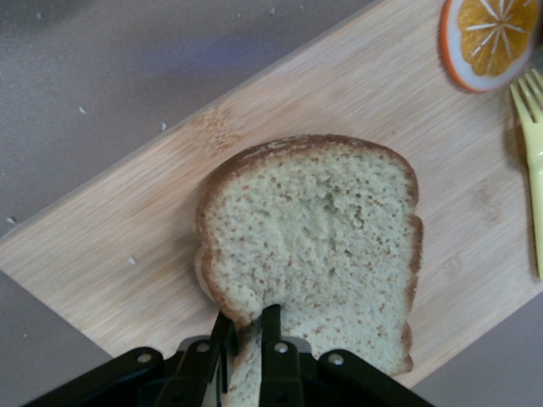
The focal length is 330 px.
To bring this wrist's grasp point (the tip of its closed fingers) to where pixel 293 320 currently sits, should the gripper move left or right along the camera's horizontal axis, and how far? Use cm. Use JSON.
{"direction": "right", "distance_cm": 2.0}

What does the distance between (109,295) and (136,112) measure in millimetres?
79

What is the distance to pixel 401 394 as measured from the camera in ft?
0.31

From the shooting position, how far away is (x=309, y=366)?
11.3 centimetres

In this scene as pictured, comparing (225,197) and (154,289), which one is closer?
(225,197)

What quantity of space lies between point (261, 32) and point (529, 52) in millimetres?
130

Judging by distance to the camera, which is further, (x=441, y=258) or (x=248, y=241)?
(x=441, y=258)

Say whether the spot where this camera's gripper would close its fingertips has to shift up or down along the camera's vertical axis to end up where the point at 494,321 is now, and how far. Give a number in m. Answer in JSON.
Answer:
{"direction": "down", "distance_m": 0.026}

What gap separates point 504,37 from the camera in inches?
5.90

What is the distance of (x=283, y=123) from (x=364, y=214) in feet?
0.17

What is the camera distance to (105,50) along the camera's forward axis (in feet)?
0.40

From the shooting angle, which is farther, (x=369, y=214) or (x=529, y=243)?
(x=529, y=243)

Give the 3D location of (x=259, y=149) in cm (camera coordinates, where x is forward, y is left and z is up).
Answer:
(12.9, 0.6, 2.2)

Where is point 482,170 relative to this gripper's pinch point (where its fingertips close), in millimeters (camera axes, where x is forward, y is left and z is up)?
(17, -127, 79)

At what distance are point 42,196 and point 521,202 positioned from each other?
255 mm

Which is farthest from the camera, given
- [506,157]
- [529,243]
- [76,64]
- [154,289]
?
[529,243]

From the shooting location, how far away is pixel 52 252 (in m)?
0.13

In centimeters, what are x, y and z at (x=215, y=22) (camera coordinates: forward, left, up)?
(12.9, 2.3, 7.2)

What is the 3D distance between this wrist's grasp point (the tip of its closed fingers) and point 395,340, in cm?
7.6

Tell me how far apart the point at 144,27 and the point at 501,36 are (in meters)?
0.16

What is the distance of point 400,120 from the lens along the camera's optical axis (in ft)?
0.51

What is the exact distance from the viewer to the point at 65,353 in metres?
0.16

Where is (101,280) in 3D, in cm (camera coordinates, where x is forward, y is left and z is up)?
(13.8, 7.3, -3.2)

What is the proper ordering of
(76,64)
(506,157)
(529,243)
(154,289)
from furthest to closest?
(529,243) → (506,157) → (154,289) → (76,64)

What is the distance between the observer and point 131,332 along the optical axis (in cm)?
15.0

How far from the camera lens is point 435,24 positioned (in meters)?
0.14

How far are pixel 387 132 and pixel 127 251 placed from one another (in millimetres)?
128
